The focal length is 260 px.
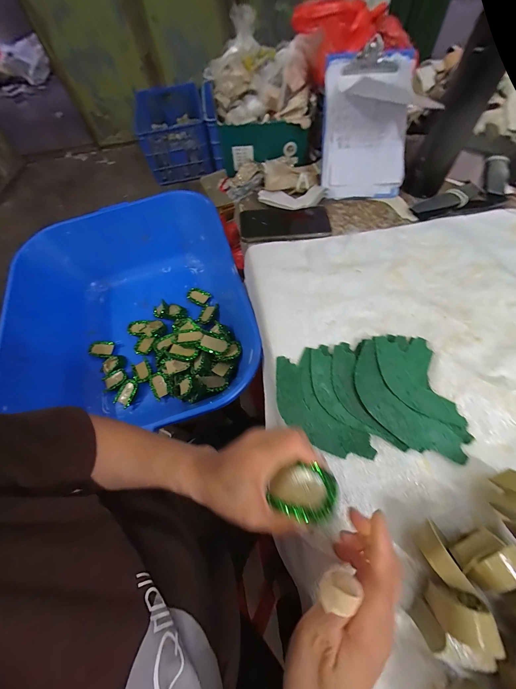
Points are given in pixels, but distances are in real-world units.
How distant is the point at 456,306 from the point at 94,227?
83.1 centimetres

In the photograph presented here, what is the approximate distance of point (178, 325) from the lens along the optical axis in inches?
26.57

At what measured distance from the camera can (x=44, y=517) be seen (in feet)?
0.584

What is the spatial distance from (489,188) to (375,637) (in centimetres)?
69.5

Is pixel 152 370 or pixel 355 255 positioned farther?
pixel 152 370

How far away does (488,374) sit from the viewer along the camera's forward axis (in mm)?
323

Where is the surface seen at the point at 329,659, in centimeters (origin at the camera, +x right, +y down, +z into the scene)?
(4.3, 19.1, 15.6)

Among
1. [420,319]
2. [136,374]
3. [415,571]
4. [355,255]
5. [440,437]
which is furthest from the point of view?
[136,374]

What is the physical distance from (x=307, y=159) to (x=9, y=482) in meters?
0.681

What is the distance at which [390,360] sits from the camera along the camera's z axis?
1.089 feet

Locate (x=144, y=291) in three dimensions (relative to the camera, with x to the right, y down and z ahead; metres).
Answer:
(-0.344, -0.160, 0.784)

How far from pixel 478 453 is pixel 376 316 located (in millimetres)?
201

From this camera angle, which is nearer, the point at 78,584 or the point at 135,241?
the point at 78,584

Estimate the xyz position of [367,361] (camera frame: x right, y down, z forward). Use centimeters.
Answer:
(14.2, 2.3, 33.4)

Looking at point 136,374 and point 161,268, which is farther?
point 161,268

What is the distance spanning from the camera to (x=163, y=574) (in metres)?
0.255

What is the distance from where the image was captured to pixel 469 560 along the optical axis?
21.4cm

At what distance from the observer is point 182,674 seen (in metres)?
0.182

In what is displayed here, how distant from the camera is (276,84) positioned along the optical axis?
49.5 centimetres

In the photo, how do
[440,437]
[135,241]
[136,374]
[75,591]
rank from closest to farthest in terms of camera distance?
[75,591]
[440,437]
[136,374]
[135,241]

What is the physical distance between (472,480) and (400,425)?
0.294ft

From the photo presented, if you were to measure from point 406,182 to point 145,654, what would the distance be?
2.316 feet

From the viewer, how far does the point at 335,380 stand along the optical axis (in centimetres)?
32.8
